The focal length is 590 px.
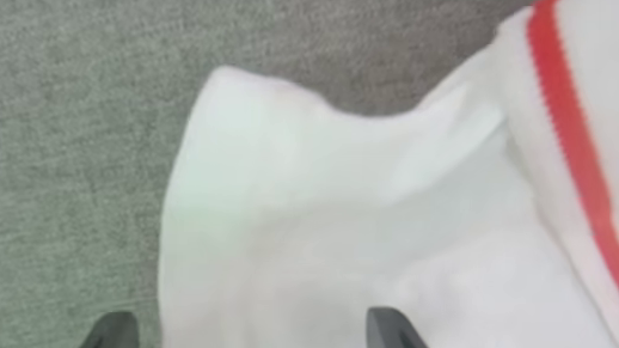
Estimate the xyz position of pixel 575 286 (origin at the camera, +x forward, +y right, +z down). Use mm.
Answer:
(109, 48, 21)

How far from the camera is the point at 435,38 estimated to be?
113 mm

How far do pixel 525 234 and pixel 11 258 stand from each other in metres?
0.10

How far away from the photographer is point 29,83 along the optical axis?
0.377 feet

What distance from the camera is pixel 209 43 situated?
11.4cm

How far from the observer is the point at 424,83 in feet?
0.37

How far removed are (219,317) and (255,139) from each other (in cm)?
3.5

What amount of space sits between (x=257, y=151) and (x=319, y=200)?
0.58 inches

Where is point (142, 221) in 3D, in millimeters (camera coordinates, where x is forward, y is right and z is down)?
(115, -33, 9)

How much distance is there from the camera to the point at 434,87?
0.371 ft

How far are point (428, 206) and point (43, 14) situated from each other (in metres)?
0.08

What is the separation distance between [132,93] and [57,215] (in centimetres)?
2.9

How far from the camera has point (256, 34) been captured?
11.3 centimetres

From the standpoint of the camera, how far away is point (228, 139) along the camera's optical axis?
109 millimetres

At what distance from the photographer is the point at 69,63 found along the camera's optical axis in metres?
0.11

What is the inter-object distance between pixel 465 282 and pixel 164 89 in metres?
0.07

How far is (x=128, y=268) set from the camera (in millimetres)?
115

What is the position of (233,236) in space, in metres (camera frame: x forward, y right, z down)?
(0.110, -0.015, 0.012)
